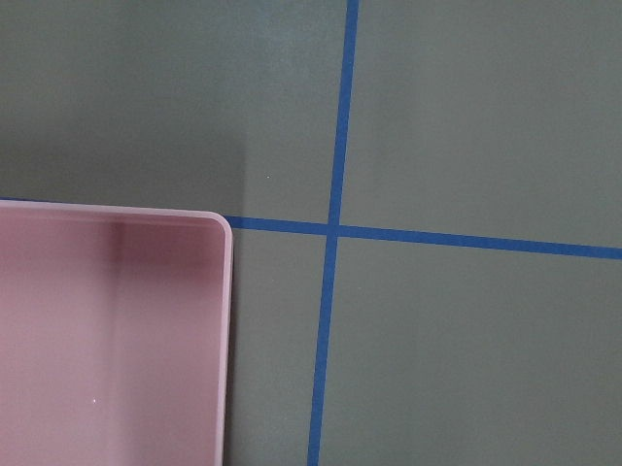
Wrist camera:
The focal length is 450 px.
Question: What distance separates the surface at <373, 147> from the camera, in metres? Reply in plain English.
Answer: The distance from the camera to the surface at <373, 147> is 0.397 m.

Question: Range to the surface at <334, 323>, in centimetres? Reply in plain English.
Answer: The z-distance from the camera to the surface at <334, 323> is 39.9 cm.

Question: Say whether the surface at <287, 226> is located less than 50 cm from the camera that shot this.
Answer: Yes.

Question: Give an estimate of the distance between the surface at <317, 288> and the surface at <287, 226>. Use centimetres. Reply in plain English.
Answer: From the surface at <317, 288> to the surface at <287, 226> it is 6.1 cm.

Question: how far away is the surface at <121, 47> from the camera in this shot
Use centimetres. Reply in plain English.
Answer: The surface at <121, 47> sits 38.2 cm from the camera.

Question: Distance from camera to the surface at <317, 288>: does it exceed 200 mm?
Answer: Yes.

